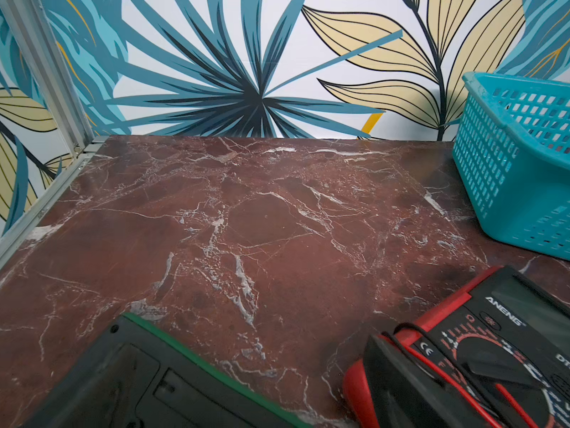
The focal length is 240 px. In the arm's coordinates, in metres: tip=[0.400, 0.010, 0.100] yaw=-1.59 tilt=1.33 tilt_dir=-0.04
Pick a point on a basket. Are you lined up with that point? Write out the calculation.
Basket: pixel (522, 152)
Where the gripper would land, going straight down: (244, 391)
Error right in the picture: about 0.236 m
Error up in the picture: about 0.149 m
Picture right, in the arm's axes = (cos(yaw), sin(yaw)) = (cos(-1.59), sin(-1.59)) = (-0.019, -1.000)
Picture up, in the arm's axes = (-sin(yaw), cos(yaw)) = (1.000, -0.019)
Move = error right * picture right + error up * picture up = 0.236 * (-0.019, -1.000) + 0.149 * (1.000, -0.019) = (0.145, -0.239) m
Goal = tip + move = (0.400, 0.010) + (0.145, -0.239) = (0.545, -0.229) m
Length of the move = sqrt(0.145^2 + (-0.239)^2) = 0.280 m
Lined up (within 0.02 m)? 0.280 >= 0.02, so no
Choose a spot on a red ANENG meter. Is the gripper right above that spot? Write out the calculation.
Red ANENG meter: pixel (491, 361)
Where the gripper would land, going straight down: (244, 391)
Error right in the picture: about 0.151 m
Error up in the picture: about 0.016 m
Picture right, in the arm's axes = (cos(yaw), sin(yaw)) = (cos(-1.59), sin(-1.59)) = (-0.019, -1.000)
Picture up, in the arm's axes = (-sin(yaw), cos(yaw)) = (1.000, -0.019)
Move = error right * picture right + error up * picture up = 0.151 * (-0.019, -1.000) + 0.016 * (1.000, -0.019) = (0.013, -0.151) m
Goal = tip + move = (0.400, 0.010) + (0.013, -0.151) = (0.413, -0.141) m
Length of the move = sqrt(0.013^2 + (-0.151)^2) = 0.152 m
Lined up (within 0.02 m)? 0.152 >= 0.02, so no
